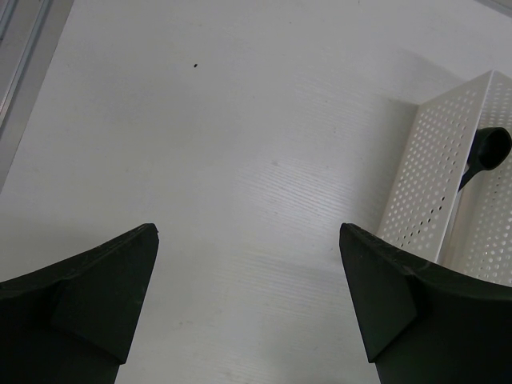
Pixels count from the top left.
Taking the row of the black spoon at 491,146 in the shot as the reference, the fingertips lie below it.
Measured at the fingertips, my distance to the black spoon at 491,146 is 13 inches.
